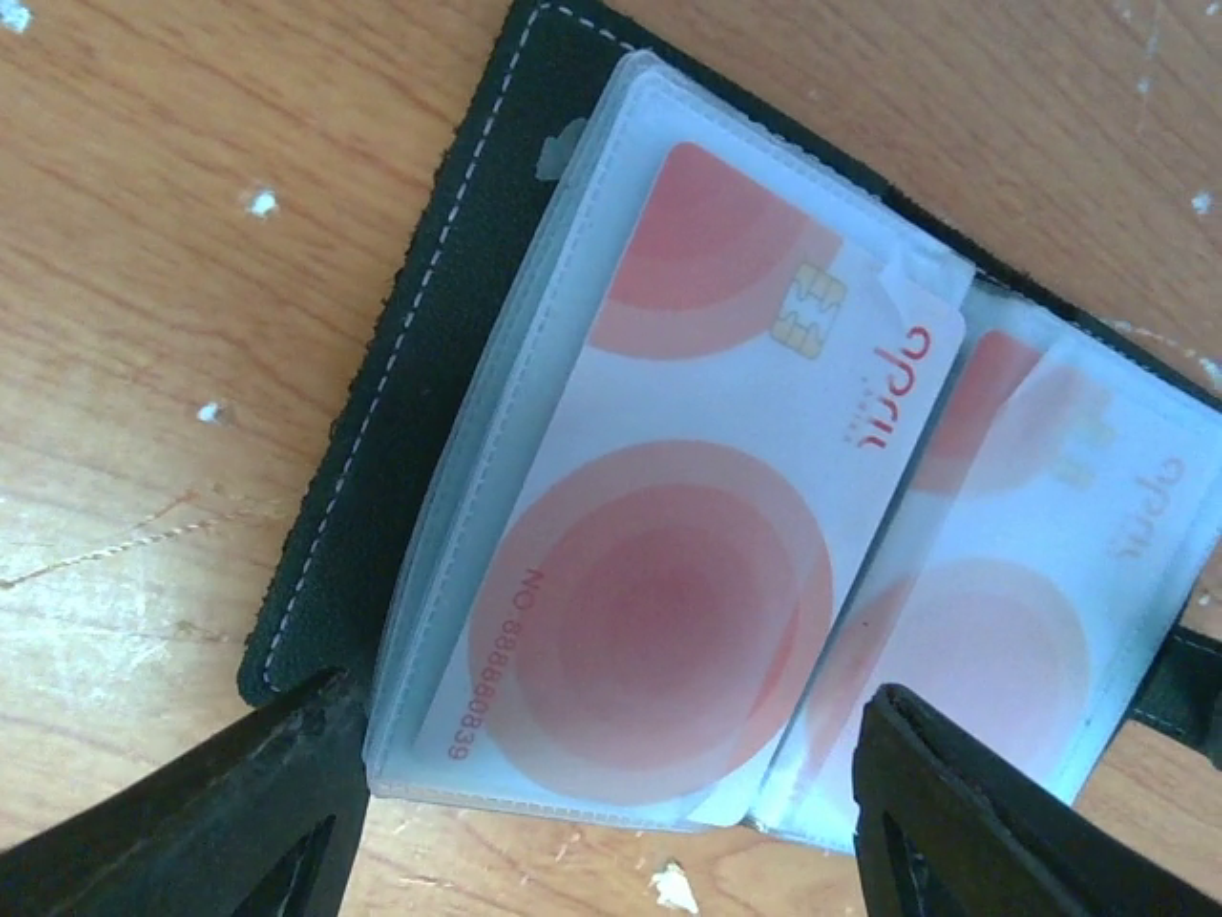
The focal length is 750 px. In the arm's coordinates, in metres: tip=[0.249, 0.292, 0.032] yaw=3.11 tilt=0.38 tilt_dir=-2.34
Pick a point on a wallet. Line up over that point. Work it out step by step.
Wallet: at (711, 449)
Where the gripper would land: (608, 683)
Offset right in the image: about 0.015 m
Offset up in the image: about 0.031 m
Image right, in the arm's axes = (cos(yaw), sin(yaw)) = (cos(3.11), sin(3.11)) = (-1.000, 0.032)
Image up, in the arm's axes = (-sin(yaw), cos(yaw)) = (-0.032, -1.000)
Move = offset right * image right + offset up * image up = 0.015 * (-1.000, 0.032) + 0.031 * (-0.032, -1.000) = (-0.016, -0.031) m
New position = tip + move = (0.249, 0.292) + (-0.016, -0.031) = (0.233, 0.261) m
Distance to move = sqrt((-0.016)^2 + (-0.031)^2) = 0.035 m
Already lined up (within 0.02 m)? 0.035 >= 0.02, so no
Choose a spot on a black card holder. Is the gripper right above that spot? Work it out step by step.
Black card holder: at (558, 52)
Where the gripper would land: (608, 683)
Offset right in the image: about -0.003 m
Offset up in the image: about 0.082 m
Image right, in the arm's axes = (cos(yaw), sin(yaw)) = (cos(3.11), sin(3.11)) = (-1.000, 0.032)
Image up, in the arm's axes = (-sin(yaw), cos(yaw)) = (-0.032, -1.000)
Move = offset right * image right + offset up * image up = -0.003 * (-1.000, 0.032) + 0.082 * (-0.032, -1.000) = (0.000, -0.082) m
New position = tip + move = (0.249, 0.292) + (0.000, -0.082) = (0.249, 0.210) m
Distance to move = sqrt(0.000^2 + (-0.082)^2) = 0.082 m
Lined up (within 0.02 m)? 0.082 >= 0.02, so no
